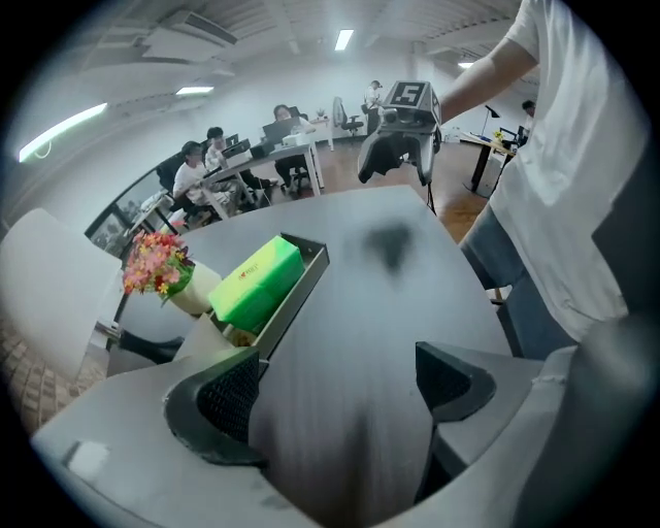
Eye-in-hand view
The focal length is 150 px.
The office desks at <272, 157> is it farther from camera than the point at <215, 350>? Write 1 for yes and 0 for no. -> 1
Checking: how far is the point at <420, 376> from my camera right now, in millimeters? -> 68 millimeters.
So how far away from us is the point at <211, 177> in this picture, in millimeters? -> 1103 millimeters.
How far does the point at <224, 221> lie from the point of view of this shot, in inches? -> 19.9 inches.
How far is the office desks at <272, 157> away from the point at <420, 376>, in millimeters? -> 1451 millimeters.
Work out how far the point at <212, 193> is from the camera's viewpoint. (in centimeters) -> 138.1 centimeters.
